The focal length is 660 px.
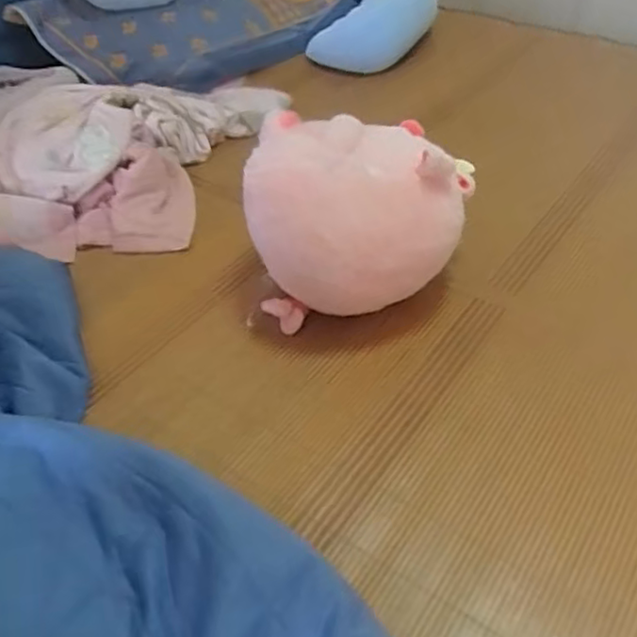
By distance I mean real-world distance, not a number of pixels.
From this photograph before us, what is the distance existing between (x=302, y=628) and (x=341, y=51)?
46.37 inches

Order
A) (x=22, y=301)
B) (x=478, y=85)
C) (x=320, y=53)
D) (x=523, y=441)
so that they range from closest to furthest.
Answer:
1. (x=523, y=441)
2. (x=22, y=301)
3. (x=478, y=85)
4. (x=320, y=53)

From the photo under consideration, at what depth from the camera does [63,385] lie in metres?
0.79

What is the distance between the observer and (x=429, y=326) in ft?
2.60

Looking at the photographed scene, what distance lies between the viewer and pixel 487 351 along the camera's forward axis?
2.534 ft

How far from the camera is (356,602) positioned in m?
0.54

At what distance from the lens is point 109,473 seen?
2.117 ft

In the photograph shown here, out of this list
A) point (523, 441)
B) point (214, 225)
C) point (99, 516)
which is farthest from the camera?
point (214, 225)

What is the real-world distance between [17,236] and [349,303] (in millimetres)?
524

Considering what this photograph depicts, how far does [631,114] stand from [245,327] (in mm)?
781

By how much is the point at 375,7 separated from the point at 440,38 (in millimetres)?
164

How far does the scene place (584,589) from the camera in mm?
575

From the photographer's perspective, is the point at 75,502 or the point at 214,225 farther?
the point at 214,225

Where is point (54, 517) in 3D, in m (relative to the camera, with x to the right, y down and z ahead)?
(-0.231, 0.173, 0.617)

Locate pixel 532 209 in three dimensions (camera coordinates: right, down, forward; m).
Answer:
(0.378, -0.193, 1.112)

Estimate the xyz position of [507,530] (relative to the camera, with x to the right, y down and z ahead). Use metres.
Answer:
(0.181, 0.199, 0.626)

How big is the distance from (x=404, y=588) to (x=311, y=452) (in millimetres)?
164

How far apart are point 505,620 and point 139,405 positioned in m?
0.45

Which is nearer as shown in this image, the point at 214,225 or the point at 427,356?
the point at 427,356

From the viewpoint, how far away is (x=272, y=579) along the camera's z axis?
55.6cm

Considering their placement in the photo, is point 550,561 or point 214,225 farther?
point 214,225

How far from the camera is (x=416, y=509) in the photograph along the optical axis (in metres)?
0.65

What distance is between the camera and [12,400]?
0.77 m
